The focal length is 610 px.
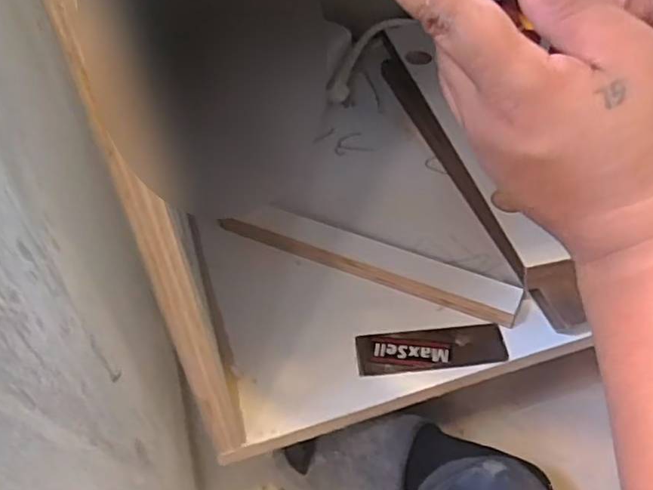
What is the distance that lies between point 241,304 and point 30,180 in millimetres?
332

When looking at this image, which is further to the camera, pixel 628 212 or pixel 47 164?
pixel 47 164

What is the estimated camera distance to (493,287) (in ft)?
1.858

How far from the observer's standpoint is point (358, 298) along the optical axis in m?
0.590

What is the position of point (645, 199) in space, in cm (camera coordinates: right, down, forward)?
(11.3, -1.6, 20.9)

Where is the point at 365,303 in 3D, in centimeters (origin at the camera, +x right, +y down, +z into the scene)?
(3.8, 5.7, 58.4)

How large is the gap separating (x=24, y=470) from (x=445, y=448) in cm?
37.3

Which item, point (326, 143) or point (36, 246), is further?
point (326, 143)

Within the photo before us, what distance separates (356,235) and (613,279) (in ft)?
1.307

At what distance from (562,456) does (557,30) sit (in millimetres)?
520

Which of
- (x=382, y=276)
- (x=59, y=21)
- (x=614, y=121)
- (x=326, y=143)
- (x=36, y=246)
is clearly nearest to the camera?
(x=614, y=121)

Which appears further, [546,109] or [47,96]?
[47,96]

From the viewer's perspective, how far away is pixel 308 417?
50.5cm

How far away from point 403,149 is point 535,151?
0.531 meters

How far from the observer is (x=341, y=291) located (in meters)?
0.596

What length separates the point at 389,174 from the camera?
709 millimetres

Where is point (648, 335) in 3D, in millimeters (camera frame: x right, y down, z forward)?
(116, 33, 212)

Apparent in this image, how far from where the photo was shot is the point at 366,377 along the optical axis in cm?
52.6

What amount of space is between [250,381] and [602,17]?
0.405m

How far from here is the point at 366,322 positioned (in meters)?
0.570

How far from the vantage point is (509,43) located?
206mm

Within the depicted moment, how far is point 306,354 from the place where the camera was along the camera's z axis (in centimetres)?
55.4

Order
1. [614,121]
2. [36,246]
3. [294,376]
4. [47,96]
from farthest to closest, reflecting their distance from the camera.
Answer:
[294,376]
[47,96]
[36,246]
[614,121]
